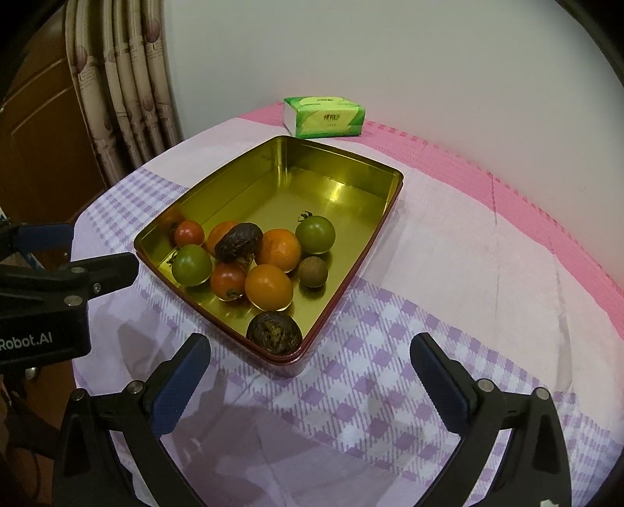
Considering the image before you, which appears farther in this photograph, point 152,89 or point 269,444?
point 152,89

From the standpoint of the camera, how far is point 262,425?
0.135m

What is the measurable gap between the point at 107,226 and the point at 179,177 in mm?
135

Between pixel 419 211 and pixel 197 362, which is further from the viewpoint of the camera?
pixel 419 211

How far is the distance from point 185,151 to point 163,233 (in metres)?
0.258

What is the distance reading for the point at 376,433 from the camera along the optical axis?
131mm

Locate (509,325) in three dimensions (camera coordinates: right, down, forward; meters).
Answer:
(0.209, 0.064, 0.181)

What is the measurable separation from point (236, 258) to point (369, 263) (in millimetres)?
123

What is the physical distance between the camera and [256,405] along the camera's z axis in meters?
0.143

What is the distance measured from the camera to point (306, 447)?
0.126m

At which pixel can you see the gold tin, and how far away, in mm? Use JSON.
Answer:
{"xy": [343, 164], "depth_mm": 274}

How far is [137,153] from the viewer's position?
0.780m

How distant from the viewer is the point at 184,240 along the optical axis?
0.207 m

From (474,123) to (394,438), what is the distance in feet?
1.708

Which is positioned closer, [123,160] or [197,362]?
[197,362]

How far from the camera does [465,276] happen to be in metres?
0.217

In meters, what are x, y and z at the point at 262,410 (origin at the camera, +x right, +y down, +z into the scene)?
(-0.032, 0.100, 0.141)

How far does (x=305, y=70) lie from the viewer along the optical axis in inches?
17.72
